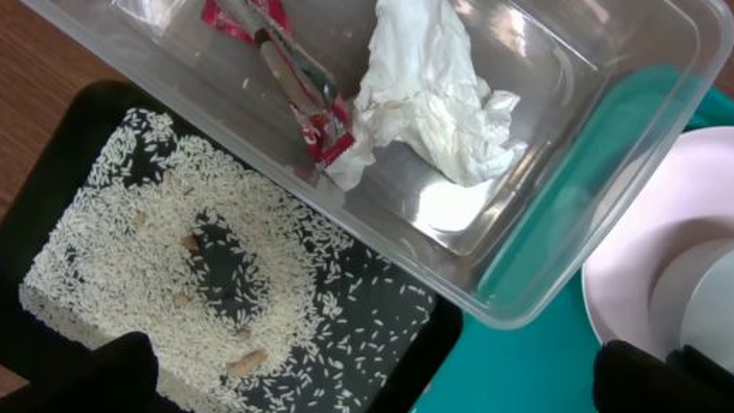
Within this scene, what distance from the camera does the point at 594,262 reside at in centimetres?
30.9

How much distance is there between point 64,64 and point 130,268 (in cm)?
14.2

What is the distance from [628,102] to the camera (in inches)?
10.88

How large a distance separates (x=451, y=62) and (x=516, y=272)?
0.430 feet

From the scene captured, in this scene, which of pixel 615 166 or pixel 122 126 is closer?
pixel 615 166

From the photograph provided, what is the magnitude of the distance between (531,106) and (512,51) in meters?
0.038

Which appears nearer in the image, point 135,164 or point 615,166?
point 615,166

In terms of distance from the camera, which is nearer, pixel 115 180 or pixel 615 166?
pixel 615 166

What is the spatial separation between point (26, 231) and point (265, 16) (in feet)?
0.697

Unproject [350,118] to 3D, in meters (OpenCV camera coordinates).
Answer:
(-0.009, -0.051, 0.263)

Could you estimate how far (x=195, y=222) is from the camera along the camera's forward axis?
0.313m

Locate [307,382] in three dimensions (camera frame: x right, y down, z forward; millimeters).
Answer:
(-41, 123, 325)

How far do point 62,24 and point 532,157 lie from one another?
0.891 ft

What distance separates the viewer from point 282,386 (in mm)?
325

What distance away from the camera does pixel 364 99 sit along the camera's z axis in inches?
9.95

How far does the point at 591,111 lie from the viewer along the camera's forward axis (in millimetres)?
299

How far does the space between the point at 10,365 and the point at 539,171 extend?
366mm

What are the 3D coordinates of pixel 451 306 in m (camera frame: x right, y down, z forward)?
(0.058, 0.067, 0.310)

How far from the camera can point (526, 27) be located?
29.7 centimetres

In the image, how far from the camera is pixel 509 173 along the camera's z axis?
12.06 inches

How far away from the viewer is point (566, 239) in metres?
0.224
